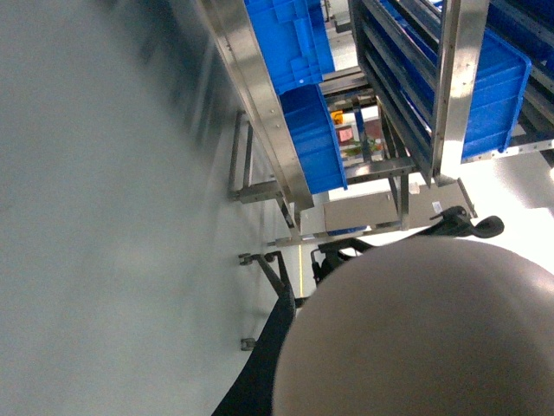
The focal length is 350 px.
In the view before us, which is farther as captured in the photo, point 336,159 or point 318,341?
point 336,159

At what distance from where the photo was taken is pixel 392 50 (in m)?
1.475

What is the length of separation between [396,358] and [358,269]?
0.029m

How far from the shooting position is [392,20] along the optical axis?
1361mm

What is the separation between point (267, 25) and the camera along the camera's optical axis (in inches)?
35.65

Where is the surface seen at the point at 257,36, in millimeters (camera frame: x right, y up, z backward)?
(-75, 480, -927)

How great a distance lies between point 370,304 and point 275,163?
119.7cm

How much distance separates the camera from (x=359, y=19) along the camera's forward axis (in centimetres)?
170.7

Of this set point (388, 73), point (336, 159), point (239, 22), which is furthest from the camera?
point (388, 73)

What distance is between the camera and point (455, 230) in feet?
4.818

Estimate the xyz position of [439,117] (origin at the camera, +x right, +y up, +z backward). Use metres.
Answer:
(0.484, 0.311, -1.091)

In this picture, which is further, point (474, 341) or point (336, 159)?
point (336, 159)

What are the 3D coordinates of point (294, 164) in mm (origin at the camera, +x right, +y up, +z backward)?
(33, 189, -1277)

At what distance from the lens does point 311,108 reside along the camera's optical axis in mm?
1238

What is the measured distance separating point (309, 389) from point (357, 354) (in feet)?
0.049

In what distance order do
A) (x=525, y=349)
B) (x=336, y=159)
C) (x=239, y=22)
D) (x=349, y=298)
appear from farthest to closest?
(x=336, y=159) > (x=239, y=22) > (x=349, y=298) > (x=525, y=349)

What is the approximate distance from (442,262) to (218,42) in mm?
973

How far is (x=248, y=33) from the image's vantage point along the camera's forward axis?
90.0 cm

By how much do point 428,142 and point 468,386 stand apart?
4.423 ft

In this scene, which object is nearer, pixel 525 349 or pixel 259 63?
pixel 525 349

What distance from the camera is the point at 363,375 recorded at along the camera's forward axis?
82mm

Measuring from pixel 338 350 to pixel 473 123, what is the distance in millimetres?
1248

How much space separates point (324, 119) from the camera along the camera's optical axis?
1183mm
